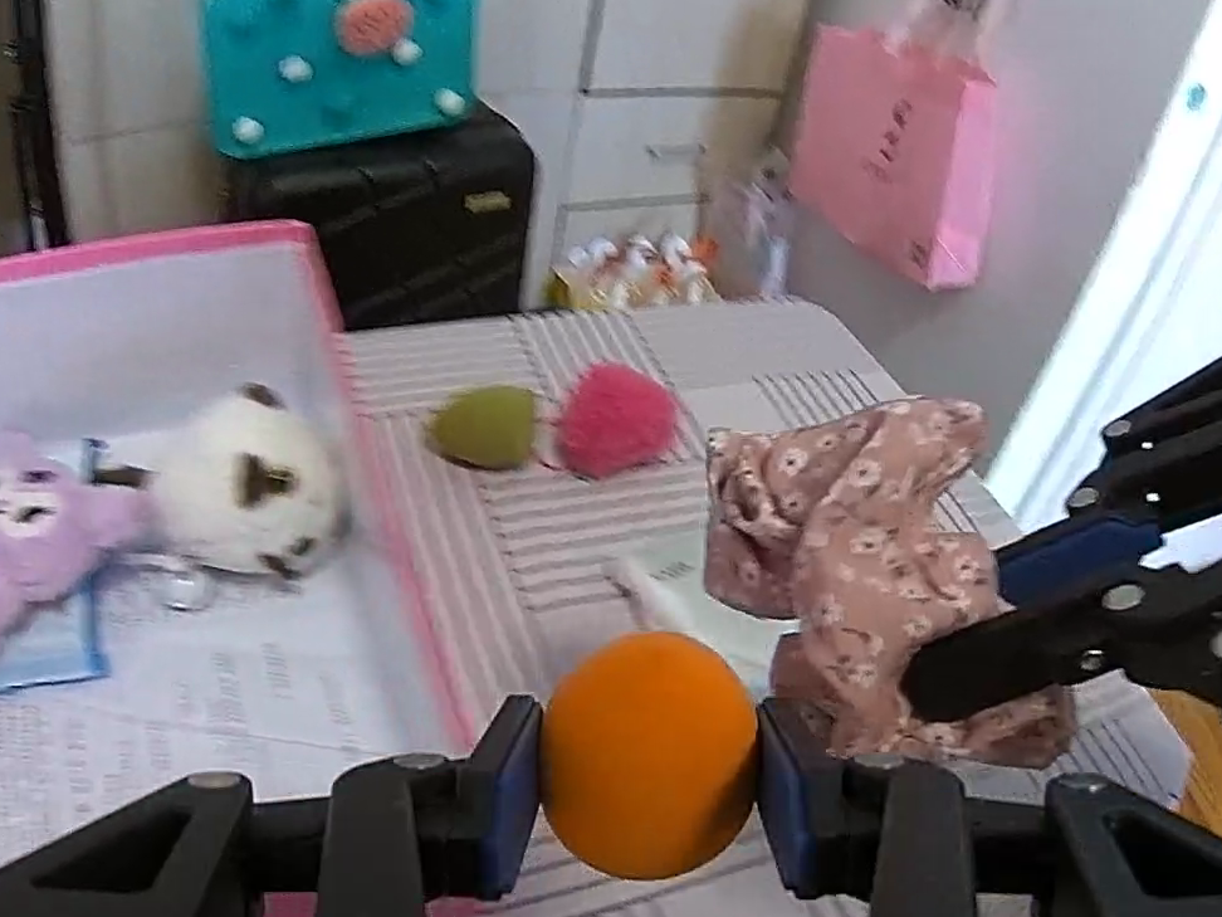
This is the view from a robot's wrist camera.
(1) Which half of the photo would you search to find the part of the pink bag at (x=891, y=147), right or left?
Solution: right
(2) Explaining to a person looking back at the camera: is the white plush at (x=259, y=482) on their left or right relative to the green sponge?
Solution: right
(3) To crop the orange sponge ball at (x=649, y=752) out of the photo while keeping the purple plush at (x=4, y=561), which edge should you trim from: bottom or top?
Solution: bottom
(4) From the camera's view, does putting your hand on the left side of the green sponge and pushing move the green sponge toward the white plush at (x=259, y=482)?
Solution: no
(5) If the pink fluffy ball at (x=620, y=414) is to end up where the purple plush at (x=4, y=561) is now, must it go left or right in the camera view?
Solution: left
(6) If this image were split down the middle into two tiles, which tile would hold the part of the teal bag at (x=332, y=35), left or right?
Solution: left
